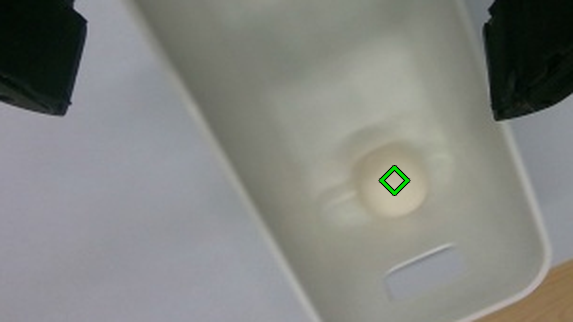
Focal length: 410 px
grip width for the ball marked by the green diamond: 4.4 centimetres
